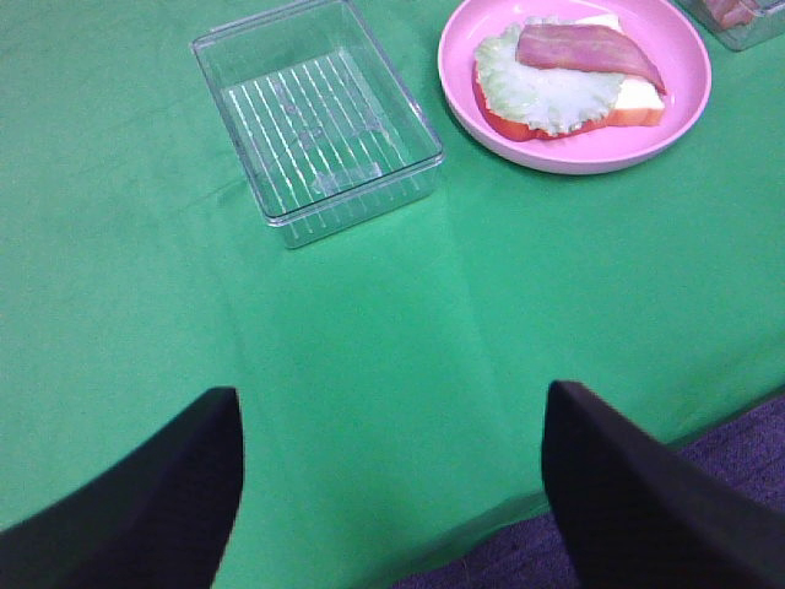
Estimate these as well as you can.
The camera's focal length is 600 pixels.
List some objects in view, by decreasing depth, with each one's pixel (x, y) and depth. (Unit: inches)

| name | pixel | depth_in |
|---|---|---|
| pink plate | [680, 53] | 19.4 |
| clear plastic container | [328, 138] | 19.2 |
| toy bacon strip | [601, 48] | 18.9 |

